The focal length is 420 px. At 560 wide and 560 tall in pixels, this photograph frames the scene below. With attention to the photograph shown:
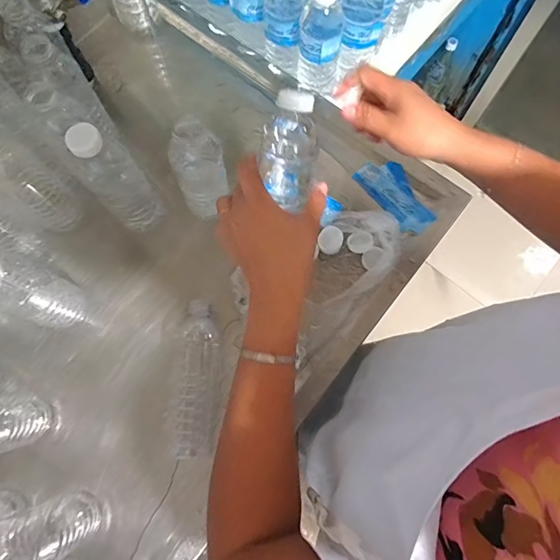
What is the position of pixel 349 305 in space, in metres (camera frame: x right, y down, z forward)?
(0.087, 0.032, 0.523)

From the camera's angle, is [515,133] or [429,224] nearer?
[429,224]

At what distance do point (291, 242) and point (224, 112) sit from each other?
32.7 centimetres

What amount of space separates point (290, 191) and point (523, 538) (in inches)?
11.47

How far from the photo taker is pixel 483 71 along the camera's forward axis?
138.8cm

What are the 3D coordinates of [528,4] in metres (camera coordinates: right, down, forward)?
(0.692, -0.767, 1.163)

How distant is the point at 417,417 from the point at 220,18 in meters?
0.64

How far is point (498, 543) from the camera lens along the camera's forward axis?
0.592ft

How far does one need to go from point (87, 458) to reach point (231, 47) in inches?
23.71

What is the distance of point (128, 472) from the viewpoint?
1.696ft

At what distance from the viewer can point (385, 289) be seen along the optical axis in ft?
1.70

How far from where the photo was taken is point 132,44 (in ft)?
2.19

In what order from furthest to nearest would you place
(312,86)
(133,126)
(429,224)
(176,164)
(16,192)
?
(133,126)
(312,86)
(429,224)
(16,192)
(176,164)

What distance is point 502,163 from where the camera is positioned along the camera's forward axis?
38.1 cm

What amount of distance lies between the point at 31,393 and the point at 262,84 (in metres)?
0.52

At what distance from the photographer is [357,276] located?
0.53 metres

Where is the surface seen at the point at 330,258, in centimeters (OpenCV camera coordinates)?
(6.5, -2.8, 54.1)

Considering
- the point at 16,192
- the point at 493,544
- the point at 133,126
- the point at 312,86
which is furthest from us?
the point at 133,126

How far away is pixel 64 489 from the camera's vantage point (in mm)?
476

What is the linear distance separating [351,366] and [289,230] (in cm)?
31.1

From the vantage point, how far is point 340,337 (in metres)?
0.51

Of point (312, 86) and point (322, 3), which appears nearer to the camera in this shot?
point (322, 3)

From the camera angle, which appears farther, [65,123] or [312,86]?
[312,86]
